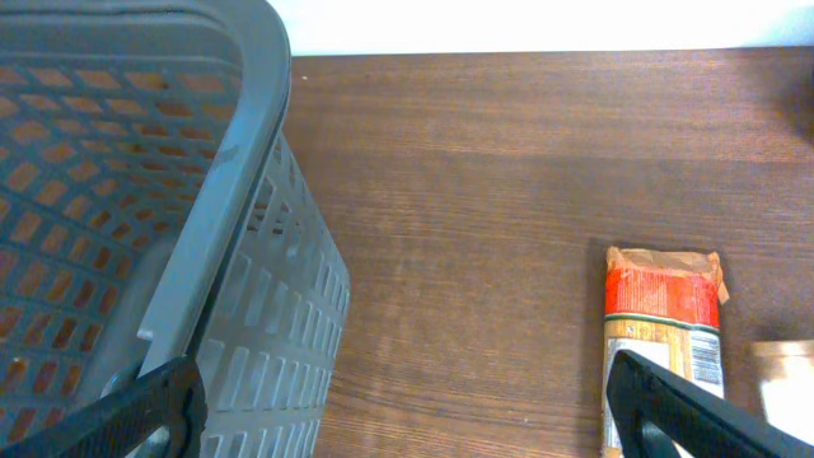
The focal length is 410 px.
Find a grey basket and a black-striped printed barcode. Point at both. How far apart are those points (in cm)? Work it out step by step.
Grey basket: at (125, 279), depth ≈ 42.0 cm
Black-striped printed barcode: at (705, 344), depth ≈ 31.6 cm
Offset across the image ≈ 52.1 cm
Depth offset = 42.0 - 31.6 = 10.4 cm
Straight-line distance = sqrt(offset across the image^2 + depth offset^2) = sqrt(52.1^2 + 10.4^2) = 53.1 cm
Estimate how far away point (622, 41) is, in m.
0.476
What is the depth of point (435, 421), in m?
0.354
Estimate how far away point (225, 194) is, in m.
0.134
